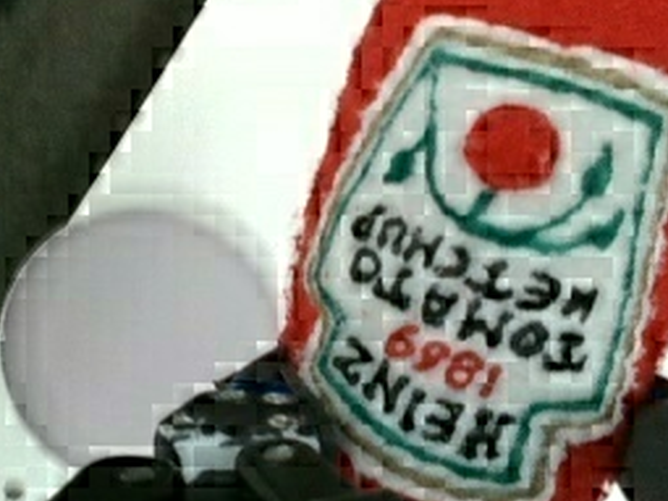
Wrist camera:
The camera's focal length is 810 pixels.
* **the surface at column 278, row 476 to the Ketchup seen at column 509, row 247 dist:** 6 centimeters.
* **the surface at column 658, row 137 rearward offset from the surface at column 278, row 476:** 3 centimeters.
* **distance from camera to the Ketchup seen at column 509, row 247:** 14 centimeters.
